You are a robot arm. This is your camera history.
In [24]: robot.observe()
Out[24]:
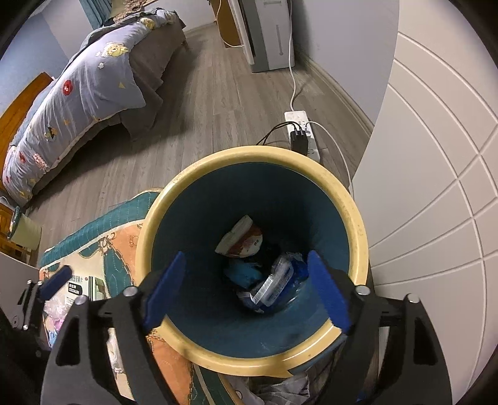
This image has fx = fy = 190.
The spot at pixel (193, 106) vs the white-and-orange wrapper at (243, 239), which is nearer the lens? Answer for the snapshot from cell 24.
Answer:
The white-and-orange wrapper at (243, 239)
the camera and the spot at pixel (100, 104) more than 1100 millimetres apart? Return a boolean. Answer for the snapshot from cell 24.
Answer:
False
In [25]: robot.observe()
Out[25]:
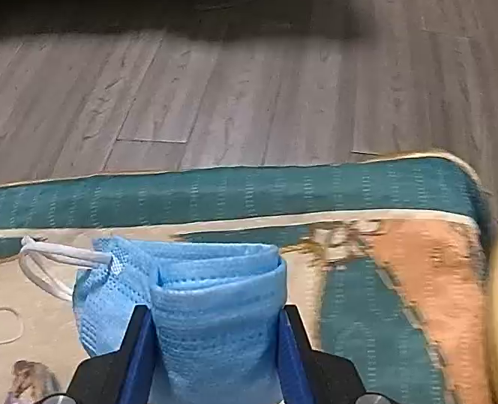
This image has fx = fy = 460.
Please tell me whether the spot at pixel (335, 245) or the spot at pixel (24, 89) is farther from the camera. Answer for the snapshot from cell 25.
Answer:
The spot at pixel (24, 89)
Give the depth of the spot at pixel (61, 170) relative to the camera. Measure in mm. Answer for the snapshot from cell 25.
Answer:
Approximately 681 millimetres
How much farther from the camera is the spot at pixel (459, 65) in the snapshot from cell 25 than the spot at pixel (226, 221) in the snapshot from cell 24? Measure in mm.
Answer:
369 millimetres
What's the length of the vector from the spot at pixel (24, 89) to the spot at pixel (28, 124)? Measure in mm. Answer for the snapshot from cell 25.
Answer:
Approximately 113 millimetres
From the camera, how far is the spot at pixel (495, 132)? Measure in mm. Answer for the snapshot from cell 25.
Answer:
Approximately 615 millimetres
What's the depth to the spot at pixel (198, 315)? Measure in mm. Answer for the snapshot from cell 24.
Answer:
Approximately 224 millimetres
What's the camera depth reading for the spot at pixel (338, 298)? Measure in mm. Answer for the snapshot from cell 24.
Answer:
Approximately 71 millimetres
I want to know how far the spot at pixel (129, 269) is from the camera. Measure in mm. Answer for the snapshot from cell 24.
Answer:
Approximately 223 millimetres
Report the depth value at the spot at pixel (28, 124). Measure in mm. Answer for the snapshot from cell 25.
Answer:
Approximately 751 millimetres
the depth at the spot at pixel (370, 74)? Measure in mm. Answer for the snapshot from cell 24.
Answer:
Approximately 353 millimetres
